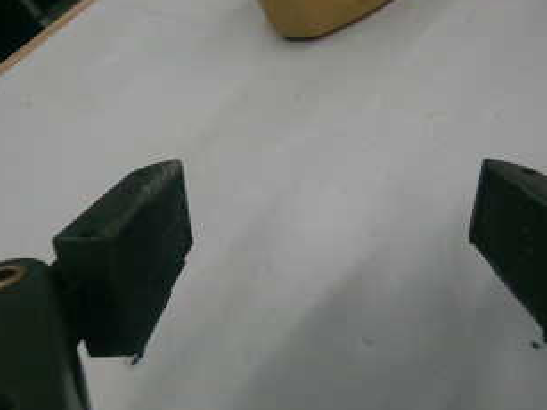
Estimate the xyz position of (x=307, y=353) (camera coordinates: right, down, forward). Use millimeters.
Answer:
(10, 45, 117)

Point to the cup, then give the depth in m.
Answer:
[318,13], 0.188 m

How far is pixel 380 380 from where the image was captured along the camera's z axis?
10.4 centimetres

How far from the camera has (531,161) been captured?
0.120m

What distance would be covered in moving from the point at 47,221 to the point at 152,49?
13.4cm

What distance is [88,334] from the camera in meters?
0.076

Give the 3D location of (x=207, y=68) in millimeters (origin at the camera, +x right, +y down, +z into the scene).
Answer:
(-37, -78, 228)

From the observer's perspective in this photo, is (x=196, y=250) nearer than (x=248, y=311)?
No

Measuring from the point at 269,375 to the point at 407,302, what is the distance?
1.86 inches

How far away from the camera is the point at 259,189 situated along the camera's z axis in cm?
16.1

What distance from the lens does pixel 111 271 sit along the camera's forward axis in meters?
0.072

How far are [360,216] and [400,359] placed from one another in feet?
0.163

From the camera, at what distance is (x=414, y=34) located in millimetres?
176

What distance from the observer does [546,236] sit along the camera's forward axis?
71mm

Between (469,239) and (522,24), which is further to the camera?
(522,24)

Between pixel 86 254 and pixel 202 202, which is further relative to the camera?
pixel 202 202

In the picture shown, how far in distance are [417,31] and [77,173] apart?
0.190 meters

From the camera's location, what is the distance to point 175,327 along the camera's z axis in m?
0.141
